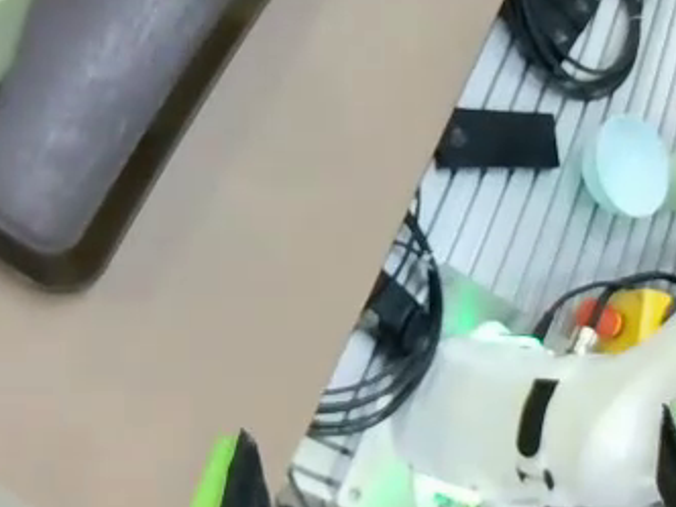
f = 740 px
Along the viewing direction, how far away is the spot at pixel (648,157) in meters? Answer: 0.756 metres
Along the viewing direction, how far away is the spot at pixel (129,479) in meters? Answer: 0.415 metres
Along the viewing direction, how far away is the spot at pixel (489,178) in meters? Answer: 0.721 metres
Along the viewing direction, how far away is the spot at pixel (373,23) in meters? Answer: 0.513 metres
